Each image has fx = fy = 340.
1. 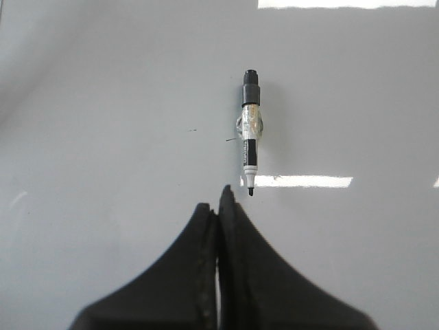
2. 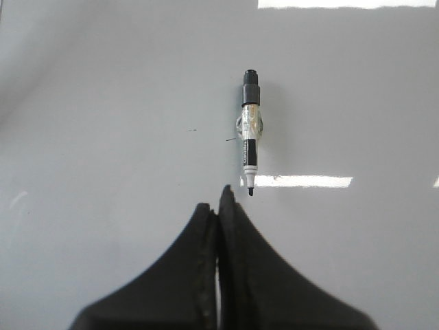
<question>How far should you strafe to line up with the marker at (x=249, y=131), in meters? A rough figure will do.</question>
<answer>Right: 0.03 meters.</answer>
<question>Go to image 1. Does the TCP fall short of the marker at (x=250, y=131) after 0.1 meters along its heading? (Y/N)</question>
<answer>Y.</answer>
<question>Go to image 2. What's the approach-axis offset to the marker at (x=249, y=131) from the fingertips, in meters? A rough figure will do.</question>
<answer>Approximately 0.24 meters.</answer>
